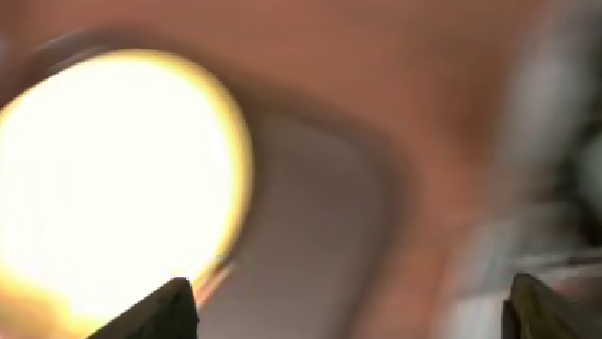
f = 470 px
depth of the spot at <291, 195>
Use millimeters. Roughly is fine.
316 mm
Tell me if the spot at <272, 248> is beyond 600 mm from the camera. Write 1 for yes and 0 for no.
0
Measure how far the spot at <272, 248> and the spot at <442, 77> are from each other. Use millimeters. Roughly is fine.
167 mm
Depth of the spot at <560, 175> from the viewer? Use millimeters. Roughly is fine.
279 mm
